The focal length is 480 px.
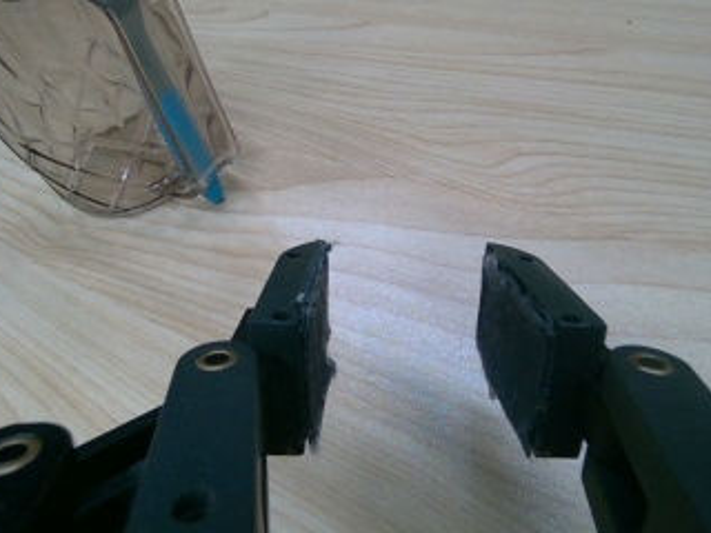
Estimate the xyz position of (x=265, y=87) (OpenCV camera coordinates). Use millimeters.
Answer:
(-43, -85, 230)

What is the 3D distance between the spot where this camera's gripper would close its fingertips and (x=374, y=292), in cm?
4.0

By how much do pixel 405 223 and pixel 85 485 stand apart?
124 mm

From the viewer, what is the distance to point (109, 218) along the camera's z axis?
0.197 m

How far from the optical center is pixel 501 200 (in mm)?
163

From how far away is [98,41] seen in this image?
0.444 feet

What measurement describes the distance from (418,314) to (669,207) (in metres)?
0.087

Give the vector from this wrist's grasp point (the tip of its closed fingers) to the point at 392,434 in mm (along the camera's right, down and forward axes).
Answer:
(-2, 37, 14)

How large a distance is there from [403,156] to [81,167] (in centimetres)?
11.7

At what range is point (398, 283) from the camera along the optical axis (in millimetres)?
152

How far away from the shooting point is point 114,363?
0.510ft

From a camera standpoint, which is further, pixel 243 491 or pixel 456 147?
pixel 456 147

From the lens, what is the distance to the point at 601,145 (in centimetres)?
16.9

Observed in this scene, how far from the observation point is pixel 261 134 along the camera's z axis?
209 millimetres

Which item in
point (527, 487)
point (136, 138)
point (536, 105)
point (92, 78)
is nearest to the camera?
point (527, 487)

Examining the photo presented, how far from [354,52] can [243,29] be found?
75 millimetres

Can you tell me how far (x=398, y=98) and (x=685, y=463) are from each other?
0.181 meters

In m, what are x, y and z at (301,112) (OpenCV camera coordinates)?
(-0.024, -0.068, 0.214)

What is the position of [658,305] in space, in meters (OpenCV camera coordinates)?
(0.084, 0.011, 0.132)

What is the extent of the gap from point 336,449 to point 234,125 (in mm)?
152

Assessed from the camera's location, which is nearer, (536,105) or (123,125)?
(123,125)

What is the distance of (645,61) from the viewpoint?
0.627 feet

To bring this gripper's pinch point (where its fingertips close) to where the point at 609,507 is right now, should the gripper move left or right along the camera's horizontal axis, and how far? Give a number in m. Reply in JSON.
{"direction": "right", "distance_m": 0.023}

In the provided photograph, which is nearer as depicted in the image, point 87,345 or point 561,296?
point 561,296

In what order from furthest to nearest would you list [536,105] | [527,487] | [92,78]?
[536,105]
[92,78]
[527,487]

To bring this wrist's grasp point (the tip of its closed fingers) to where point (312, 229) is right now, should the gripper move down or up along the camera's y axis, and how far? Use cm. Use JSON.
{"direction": "up", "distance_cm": 1.9}

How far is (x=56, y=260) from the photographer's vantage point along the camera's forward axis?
7.39 inches
